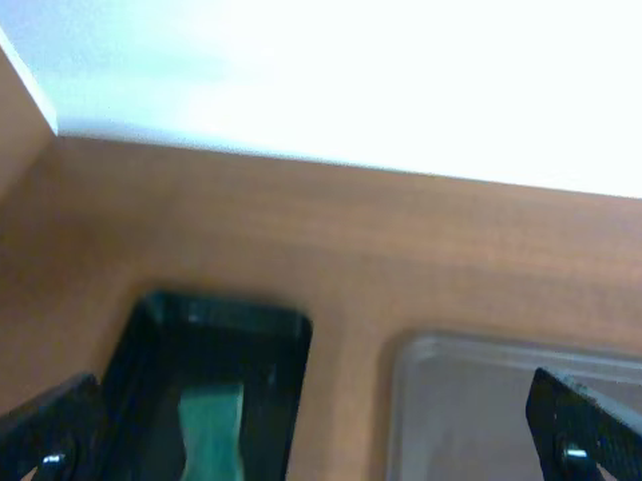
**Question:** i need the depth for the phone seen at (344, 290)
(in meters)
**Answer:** phone not visible

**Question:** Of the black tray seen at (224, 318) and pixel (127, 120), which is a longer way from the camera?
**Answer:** pixel (127, 120)

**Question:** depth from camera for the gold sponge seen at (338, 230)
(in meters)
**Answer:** not found

